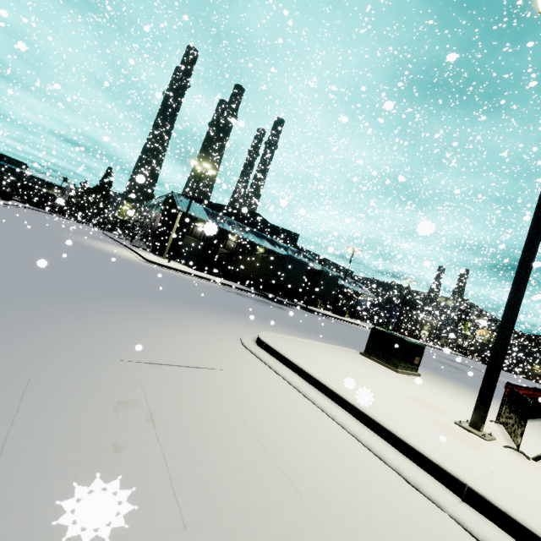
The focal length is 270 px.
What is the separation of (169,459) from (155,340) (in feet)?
9.56

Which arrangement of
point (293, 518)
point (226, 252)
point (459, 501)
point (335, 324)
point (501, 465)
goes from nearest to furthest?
1. point (293, 518)
2. point (459, 501)
3. point (501, 465)
4. point (335, 324)
5. point (226, 252)

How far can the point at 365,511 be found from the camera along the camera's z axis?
2.40 metres

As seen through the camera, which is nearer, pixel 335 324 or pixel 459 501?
pixel 459 501

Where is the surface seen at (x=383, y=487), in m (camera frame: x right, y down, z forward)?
(1.19, 2.29, 2.86)

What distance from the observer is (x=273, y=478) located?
242 centimetres

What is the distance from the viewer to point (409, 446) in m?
3.54

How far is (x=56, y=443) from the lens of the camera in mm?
2016

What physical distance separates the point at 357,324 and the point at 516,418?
30584 millimetres

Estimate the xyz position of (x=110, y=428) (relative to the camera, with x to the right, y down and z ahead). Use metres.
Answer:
(-1.39, 1.37, 2.34)

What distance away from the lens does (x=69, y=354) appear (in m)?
3.35

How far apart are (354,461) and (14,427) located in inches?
129

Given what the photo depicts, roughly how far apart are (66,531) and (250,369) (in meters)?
3.65

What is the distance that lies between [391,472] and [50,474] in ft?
11.1

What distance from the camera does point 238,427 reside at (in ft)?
9.96

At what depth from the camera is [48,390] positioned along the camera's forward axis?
2568mm

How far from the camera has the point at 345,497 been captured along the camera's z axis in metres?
2.50

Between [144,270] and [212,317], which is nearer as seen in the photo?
[212,317]

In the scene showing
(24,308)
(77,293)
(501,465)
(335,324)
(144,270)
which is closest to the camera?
(501,465)

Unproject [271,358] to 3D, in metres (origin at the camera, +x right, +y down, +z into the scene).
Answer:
(0.03, 1.95, 5.96)

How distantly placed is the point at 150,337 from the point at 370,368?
19.8 feet

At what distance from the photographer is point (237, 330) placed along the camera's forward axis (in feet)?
26.5

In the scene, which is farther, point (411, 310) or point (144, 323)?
point (411, 310)
